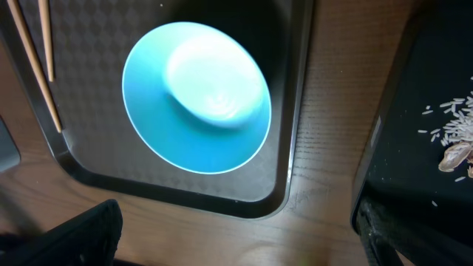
- Left or right of the claw is the black tray at (100,151)?
A: right
B: left
- B
- what's the side-to-side gap from the fingers to the light blue bowl at (204,148)
A: 0.029 metres left
B: 0.029 metres right
- A
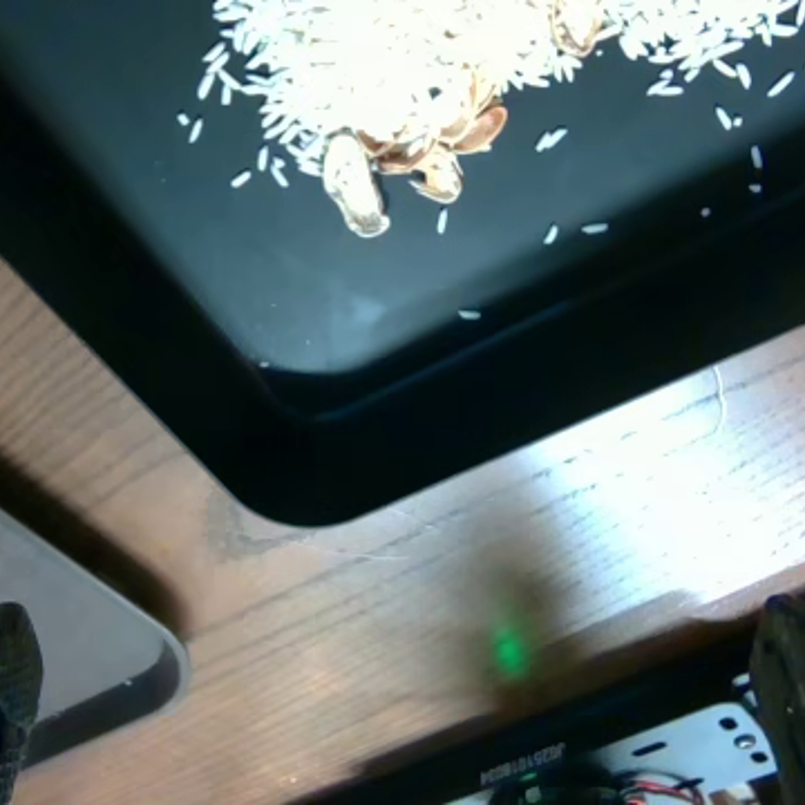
- Left or right of the claw is the black tray at (276,325)?
A: right
B: left
- B
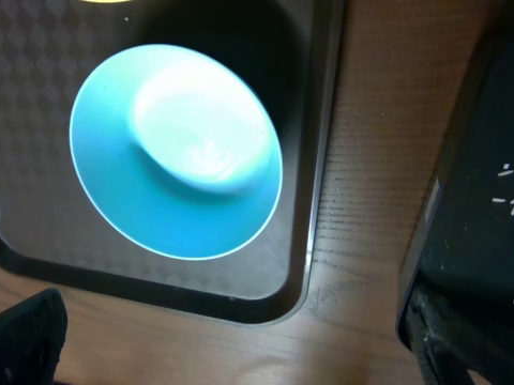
- Left or right of the claw is the black tray at (41,42)?
A: right
B: left
- B
